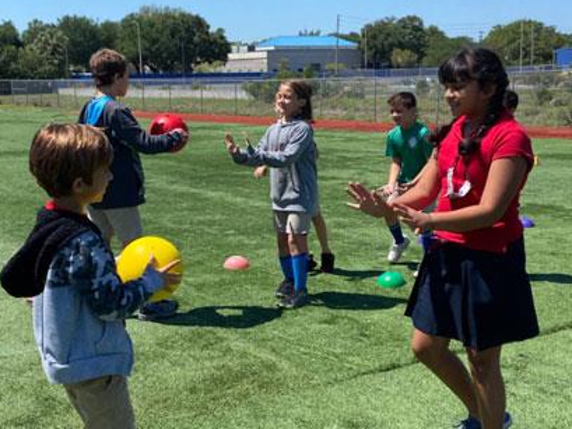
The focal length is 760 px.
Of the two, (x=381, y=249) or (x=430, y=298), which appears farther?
(x=381, y=249)

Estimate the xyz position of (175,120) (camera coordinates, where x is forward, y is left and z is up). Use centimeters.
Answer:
(626, 91, 77)

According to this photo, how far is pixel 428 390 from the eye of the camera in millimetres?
4781

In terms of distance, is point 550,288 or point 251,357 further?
point 550,288

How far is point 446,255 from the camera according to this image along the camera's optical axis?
350 cm

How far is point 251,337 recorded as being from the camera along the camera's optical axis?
5.82 m

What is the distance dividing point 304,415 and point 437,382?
98cm

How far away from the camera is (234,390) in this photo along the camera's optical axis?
4.82 metres

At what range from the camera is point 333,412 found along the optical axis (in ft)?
14.7

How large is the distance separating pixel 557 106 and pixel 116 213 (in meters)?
26.8

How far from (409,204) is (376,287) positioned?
359 cm

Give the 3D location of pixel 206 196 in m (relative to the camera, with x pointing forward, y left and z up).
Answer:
(12.69, 1.34, 0.30)

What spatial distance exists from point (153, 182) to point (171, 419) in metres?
10.4

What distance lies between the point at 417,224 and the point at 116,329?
1.31m

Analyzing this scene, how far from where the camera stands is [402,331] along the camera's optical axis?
5899 mm

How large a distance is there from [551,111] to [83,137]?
28.6 metres

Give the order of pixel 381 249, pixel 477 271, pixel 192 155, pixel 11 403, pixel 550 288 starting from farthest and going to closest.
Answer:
pixel 192 155 > pixel 381 249 > pixel 550 288 > pixel 11 403 > pixel 477 271

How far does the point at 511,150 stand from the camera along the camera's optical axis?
323 cm

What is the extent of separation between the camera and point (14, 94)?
5802 centimetres

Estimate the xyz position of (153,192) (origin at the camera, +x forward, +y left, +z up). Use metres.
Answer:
(13.27, 2.34, 0.39)

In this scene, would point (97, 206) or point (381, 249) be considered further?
point (381, 249)

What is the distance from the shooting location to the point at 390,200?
3.52 m

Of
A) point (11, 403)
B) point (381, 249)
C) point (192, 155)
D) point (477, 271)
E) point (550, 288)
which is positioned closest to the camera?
point (477, 271)
